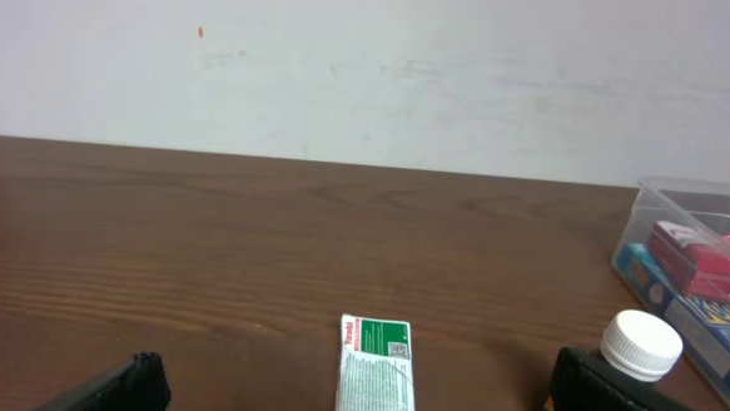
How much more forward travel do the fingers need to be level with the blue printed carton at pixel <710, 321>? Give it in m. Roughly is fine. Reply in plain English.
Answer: Looking down the gripper's axis, the fingertips are behind the blue printed carton at pixel <710, 321> by 0.18 metres.
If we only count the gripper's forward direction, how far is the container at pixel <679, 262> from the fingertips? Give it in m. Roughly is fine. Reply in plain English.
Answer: Projected onto the approach axis, the distance from the fingertips to the container at pixel <679, 262> comes to 0.23 metres.
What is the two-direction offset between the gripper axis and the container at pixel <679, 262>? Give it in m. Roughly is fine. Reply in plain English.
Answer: To center the container at pixel <679, 262> on the tool axis, the gripper moves 0.28 metres right and 0.11 metres down.
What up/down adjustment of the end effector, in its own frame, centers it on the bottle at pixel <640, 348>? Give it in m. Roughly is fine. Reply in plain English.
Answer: In the end effector's frame, the vertical correction needed to align with the bottle at pixel <640, 348> is 0.07 metres down.
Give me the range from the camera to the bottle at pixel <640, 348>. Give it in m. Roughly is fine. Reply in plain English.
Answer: Measured from the camera, the bottle at pixel <640, 348> is 0.19 metres away.
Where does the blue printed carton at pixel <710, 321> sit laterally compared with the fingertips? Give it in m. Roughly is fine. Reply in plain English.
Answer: The side offset from the fingertips to the blue printed carton at pixel <710, 321> works out to 0.28 metres right.
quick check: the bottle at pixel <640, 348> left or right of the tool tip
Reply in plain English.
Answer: The side of the gripper that the bottle at pixel <640, 348> is on is the right.
